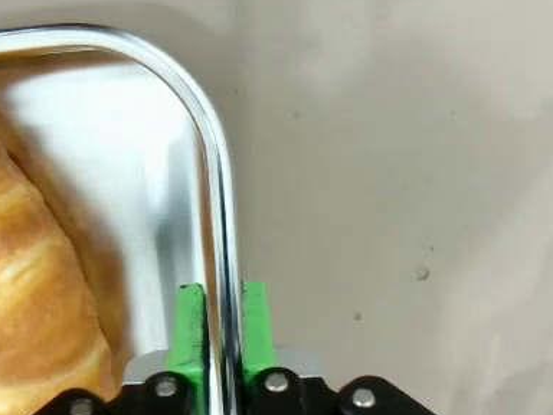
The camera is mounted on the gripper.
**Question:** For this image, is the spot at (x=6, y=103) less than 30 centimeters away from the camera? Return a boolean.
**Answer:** True

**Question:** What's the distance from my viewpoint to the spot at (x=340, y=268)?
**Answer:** Close to 17.0 centimeters.

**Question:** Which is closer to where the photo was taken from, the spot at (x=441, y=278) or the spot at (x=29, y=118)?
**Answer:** The spot at (x=29, y=118), by the look of it.

